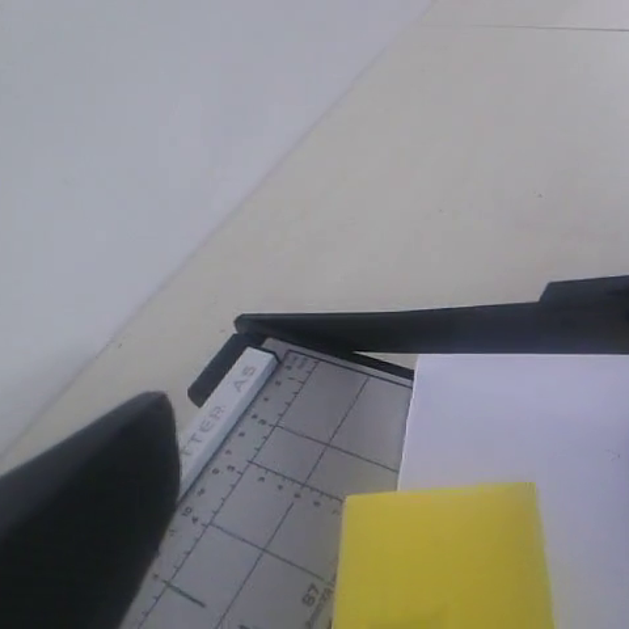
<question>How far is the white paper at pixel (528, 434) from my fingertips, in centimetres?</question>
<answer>16.5 centimetres in a straight line.</answer>
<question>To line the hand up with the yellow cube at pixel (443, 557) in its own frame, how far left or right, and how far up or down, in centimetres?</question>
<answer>Go 0.9 centimetres to the right and 6.9 centimetres down.</answer>
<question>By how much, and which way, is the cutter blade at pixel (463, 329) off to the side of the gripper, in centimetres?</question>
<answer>Approximately 2.1 centimetres to the right.</answer>
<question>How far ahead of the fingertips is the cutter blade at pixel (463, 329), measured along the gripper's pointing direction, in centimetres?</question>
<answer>Roughly 14.0 centimetres.</answer>
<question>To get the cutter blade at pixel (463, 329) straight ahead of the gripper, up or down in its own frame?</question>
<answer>You'd move down.</answer>
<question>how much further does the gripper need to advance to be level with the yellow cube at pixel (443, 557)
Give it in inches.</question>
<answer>1.9 inches forward.</answer>
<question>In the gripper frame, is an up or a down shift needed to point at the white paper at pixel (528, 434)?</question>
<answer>Move the gripper down.</answer>
